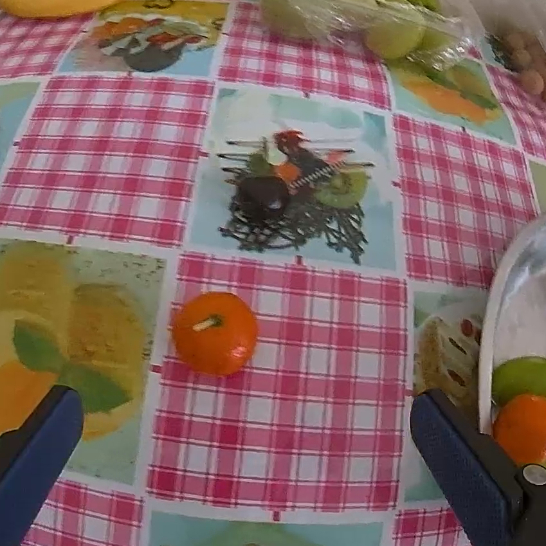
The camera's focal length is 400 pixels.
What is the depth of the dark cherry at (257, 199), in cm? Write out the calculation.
Actual size ≈ 2.7 cm
Edges: (236, 199), (289, 199)
Apparent size = 289 - 236 = 53 px
Distance = focal length × actual size / apparent size = 400 × 2.7 / 53 = 20.4 cm
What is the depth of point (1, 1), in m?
0.248
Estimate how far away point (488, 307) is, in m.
0.167
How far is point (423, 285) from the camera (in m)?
0.202
